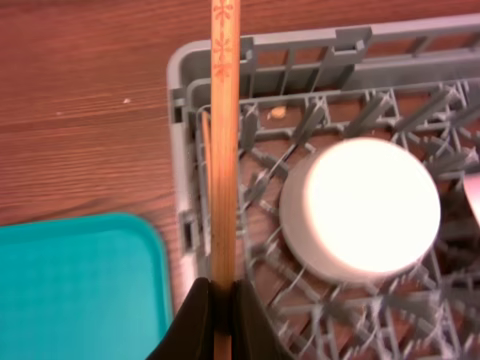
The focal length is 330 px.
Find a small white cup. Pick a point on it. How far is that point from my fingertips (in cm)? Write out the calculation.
Where the fingertips would meet: at (220, 297), depth ≈ 9.5 cm
Small white cup: at (360, 196), depth ≈ 23.2 cm
Forward = object depth − fingertip depth = 23.2 − 9.5 = 13.7 cm
Right of the fingertips ≈ 10.0 cm
Down from the fingertips ≈ -2.2 cm
Distance = √(forward² + right² + down²) = √(13.7² + 10.0² + (-2.2)²) = 17.1 cm
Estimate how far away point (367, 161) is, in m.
0.237
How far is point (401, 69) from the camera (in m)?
0.302
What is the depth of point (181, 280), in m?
0.310
